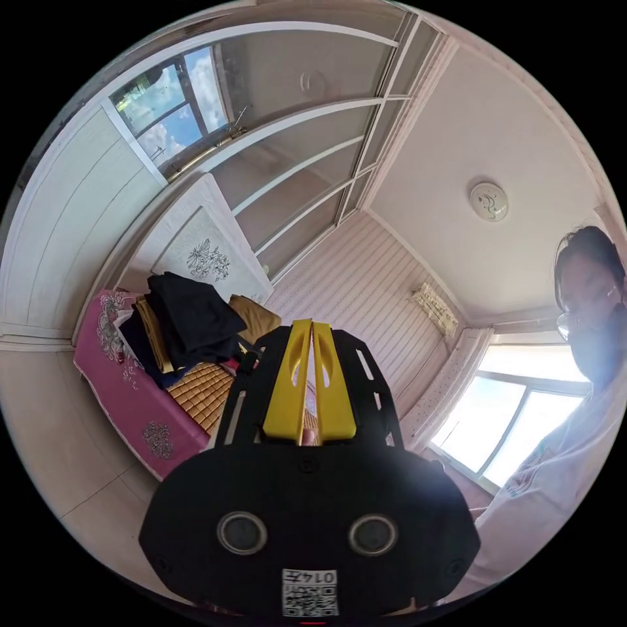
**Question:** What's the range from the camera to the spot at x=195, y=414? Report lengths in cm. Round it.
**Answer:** 66

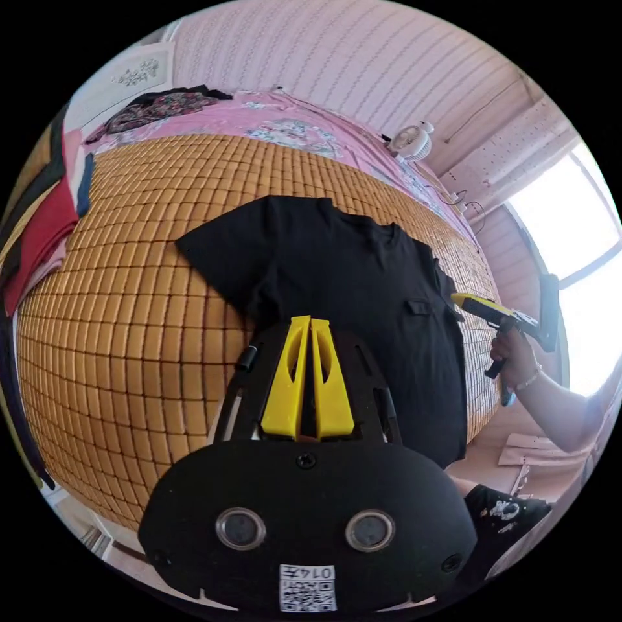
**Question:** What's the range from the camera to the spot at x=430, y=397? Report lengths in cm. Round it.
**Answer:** 34

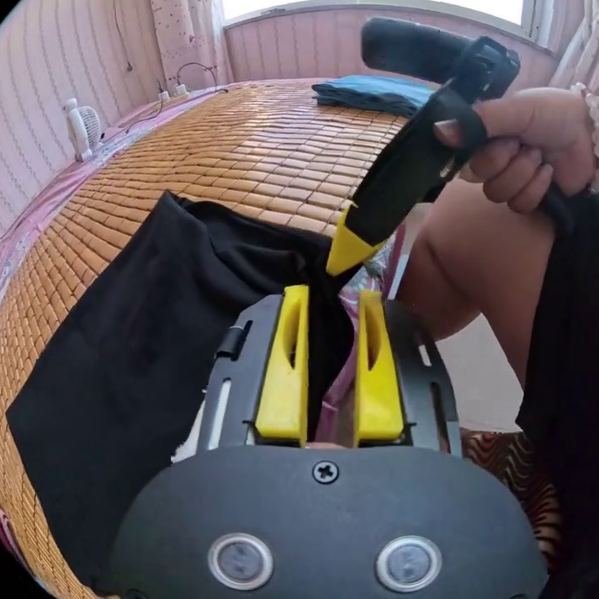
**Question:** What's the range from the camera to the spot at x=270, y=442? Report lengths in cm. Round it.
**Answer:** 6

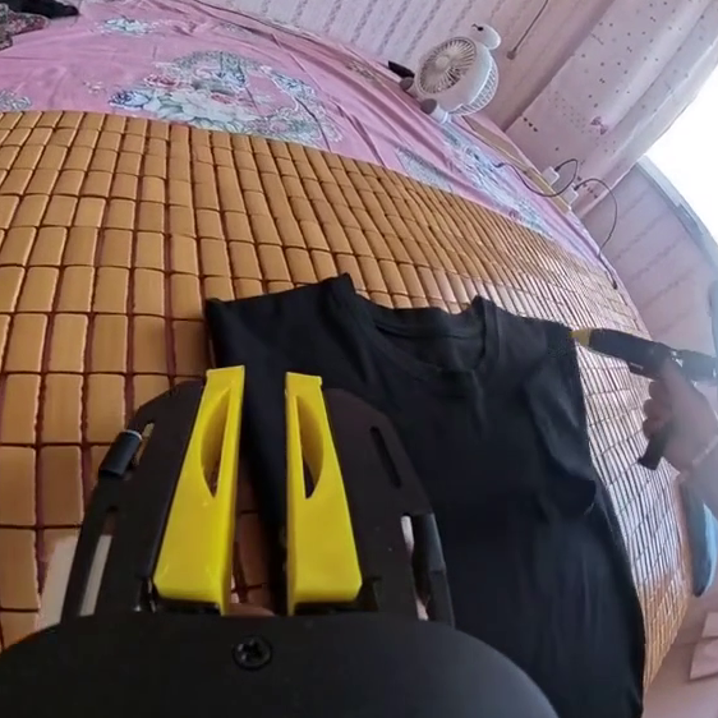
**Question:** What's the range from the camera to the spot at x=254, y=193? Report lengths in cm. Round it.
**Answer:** 37

